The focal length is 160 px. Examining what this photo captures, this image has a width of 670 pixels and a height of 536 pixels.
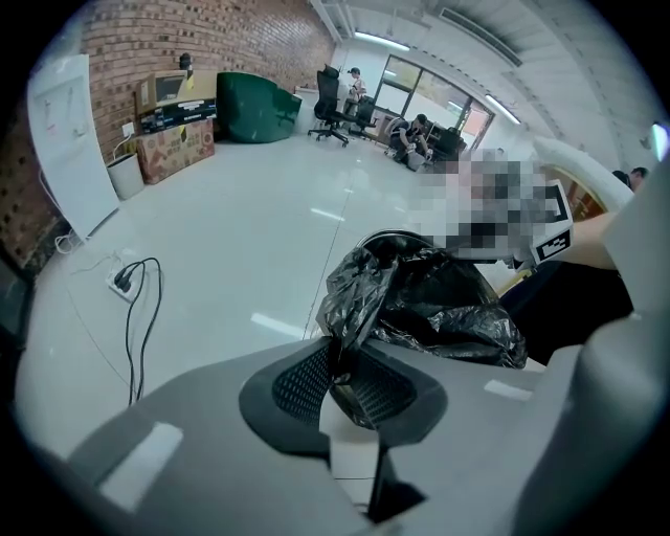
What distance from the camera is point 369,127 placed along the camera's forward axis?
3.349 metres

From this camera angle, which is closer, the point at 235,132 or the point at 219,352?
the point at 219,352

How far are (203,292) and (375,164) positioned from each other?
82.52 inches

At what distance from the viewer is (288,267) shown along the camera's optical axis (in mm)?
506

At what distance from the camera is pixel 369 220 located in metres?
0.825

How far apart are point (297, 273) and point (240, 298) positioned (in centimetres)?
18.8

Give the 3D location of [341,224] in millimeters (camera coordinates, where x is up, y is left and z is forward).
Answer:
(183, -20, 735)

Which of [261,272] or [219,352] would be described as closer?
[219,352]

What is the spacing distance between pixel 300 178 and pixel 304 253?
2.189 ft

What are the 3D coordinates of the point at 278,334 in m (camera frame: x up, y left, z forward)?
(-0.181, 0.148, 0.368)

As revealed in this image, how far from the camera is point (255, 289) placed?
0.425 m

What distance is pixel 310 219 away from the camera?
0.700 meters

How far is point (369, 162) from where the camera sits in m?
1.743

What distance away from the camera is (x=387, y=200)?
1.091m

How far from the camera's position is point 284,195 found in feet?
2.547

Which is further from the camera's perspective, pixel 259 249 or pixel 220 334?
pixel 259 249

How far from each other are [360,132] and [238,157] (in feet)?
12.745
